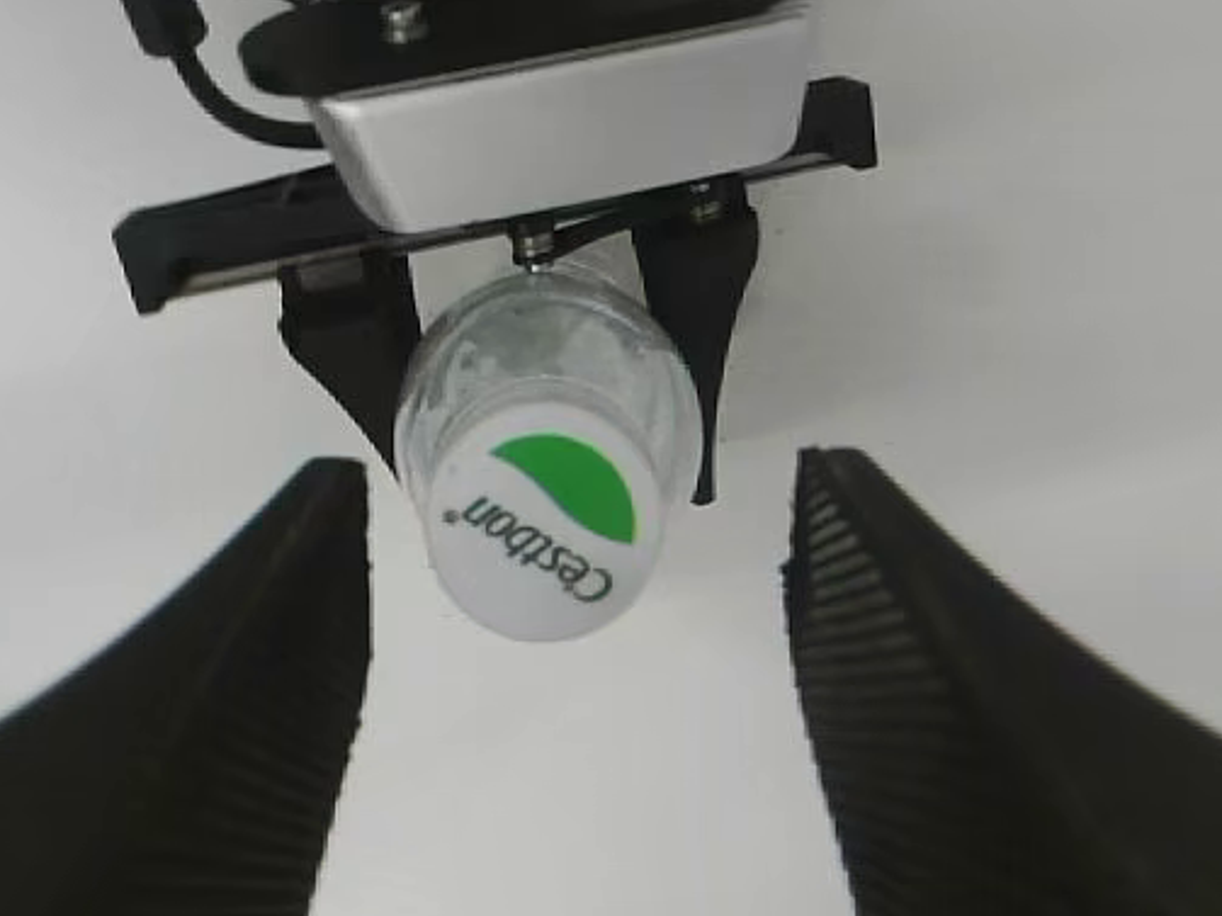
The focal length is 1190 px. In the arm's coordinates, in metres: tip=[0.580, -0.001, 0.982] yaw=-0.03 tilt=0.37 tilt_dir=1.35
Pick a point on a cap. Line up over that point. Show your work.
Cap: pixel (533, 521)
Where the gripper would land: (561, 463)
Gap right in the image ≈ -0.004 m
Gap up in the image ≈ -0.008 m
Image right, in the arm's axes = (cos(yaw), sin(yaw)) = (cos(-0.03), sin(-0.03)) = (1.000, -0.030)
Image up, in the arm's axes = (-sin(yaw), cos(yaw)) = (0.030, 1.000)
Move = gap right × image right + gap up × image up = -0.004 × (1.000, -0.030) + (-0.008) × (0.030, 1.000) = (-0.004, -0.008) m
Target = tip + move = (0.580, -0.001) + (-0.004, -0.008) = (0.576, -0.009) m
Distance to move = √((-0.004)² + (-0.008)²) = 0.009 m
Already lined up (within 0.02 m)? 0.009 < 0.02, so yes
